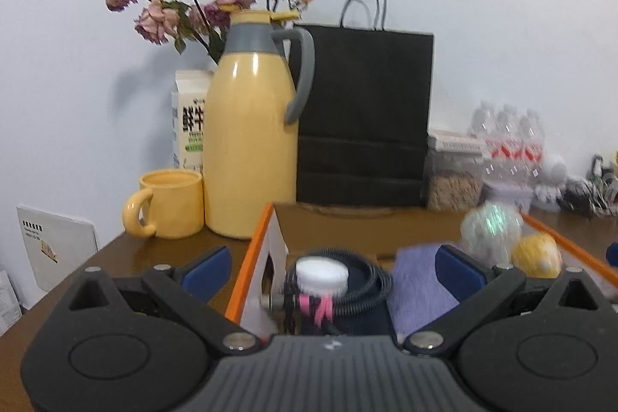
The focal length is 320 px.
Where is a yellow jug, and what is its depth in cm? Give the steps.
Pixel: (249, 148)
Edges: (203, 115), (298, 129)
Size in pixels = sqrt((298 - 203)^2 + (129 - 115)^2) = 96 px
True size: about 13.1 cm
Depth = focal length * true size / size in pixels = 320 * 13.1 / 96 = 43.7 cm
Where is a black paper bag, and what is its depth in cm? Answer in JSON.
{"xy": [366, 114], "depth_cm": 54.5}
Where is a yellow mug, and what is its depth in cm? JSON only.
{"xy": [173, 204], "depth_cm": 38.9}
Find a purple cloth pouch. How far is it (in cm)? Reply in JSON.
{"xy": [415, 283], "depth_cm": 26.6}
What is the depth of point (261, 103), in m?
0.397
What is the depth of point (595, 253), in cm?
39.5
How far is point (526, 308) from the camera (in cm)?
7.9
